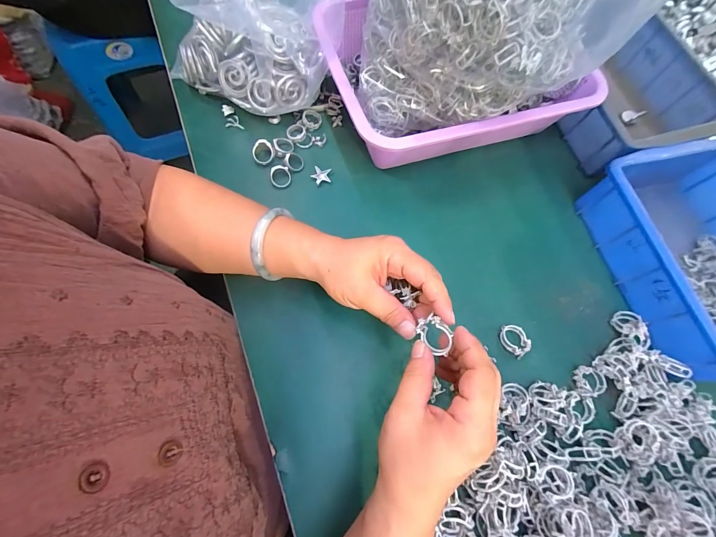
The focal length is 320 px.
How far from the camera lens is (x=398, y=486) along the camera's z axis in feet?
0.650

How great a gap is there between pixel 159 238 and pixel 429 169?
303 mm

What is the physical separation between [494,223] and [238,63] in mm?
347

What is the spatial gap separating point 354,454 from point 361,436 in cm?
1.5

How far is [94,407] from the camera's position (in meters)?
0.169

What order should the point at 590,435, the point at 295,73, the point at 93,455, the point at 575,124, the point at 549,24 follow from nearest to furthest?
the point at 93,455
the point at 549,24
the point at 590,435
the point at 295,73
the point at 575,124

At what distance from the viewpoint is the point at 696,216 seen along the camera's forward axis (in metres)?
0.418

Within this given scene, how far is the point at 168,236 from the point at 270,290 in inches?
4.04

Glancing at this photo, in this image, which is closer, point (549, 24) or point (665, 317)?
point (549, 24)

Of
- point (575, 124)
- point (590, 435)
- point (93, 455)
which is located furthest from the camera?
point (575, 124)

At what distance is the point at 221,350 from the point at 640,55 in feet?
2.182

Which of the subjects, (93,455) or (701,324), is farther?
(701,324)

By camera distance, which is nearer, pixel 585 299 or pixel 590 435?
pixel 590 435

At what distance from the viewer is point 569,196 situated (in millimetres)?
424

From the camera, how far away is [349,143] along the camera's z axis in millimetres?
406

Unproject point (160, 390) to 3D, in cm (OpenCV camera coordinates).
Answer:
(-11.9, 7.4, 19.6)

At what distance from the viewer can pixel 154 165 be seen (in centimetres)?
30.5

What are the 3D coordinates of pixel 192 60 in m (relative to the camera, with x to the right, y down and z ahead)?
(-0.189, -0.237, 0.371)

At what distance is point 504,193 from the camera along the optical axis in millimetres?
410

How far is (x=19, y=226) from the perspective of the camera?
0.170 metres

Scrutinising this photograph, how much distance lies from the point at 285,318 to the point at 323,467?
13.9 cm

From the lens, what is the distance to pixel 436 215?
0.382 metres

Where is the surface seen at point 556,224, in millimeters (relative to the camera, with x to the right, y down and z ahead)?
(251, -56, 411)
